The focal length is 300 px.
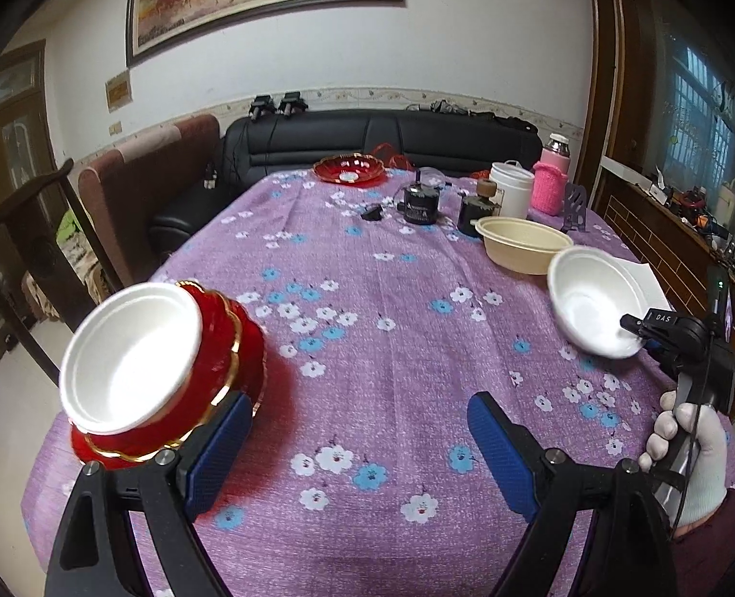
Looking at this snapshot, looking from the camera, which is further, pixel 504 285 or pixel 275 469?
pixel 504 285

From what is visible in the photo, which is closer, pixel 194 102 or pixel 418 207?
pixel 418 207

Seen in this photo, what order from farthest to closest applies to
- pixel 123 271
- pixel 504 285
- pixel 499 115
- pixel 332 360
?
1. pixel 499 115
2. pixel 123 271
3. pixel 504 285
4. pixel 332 360

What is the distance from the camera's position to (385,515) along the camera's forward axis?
6.30 inches

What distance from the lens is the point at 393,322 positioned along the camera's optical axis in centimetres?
30.4

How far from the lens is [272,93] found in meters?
1.383

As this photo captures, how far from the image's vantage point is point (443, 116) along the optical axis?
1.316 meters

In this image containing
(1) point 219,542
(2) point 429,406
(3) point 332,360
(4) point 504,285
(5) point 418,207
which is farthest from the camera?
(5) point 418,207

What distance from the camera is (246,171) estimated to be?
1.403m

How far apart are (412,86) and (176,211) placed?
1394mm

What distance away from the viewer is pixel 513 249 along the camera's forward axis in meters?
0.325

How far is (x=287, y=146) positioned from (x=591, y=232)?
1396 mm

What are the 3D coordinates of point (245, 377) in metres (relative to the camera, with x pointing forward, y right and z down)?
(0.176, -0.079, 0.051)

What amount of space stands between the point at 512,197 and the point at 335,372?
1.340 feet

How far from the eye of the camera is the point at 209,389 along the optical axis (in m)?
0.157

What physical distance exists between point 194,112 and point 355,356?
205.9cm

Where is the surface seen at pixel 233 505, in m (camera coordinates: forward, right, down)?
(0.155, -0.094, 0.145)

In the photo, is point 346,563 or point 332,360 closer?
point 346,563

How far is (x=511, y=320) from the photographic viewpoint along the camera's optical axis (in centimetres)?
30.9

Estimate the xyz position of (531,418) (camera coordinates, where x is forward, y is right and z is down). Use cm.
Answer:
(21.5, 14.5, 10.3)

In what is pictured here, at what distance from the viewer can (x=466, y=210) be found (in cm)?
44.1

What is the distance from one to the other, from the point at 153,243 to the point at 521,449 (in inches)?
60.46

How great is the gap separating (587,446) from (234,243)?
513mm
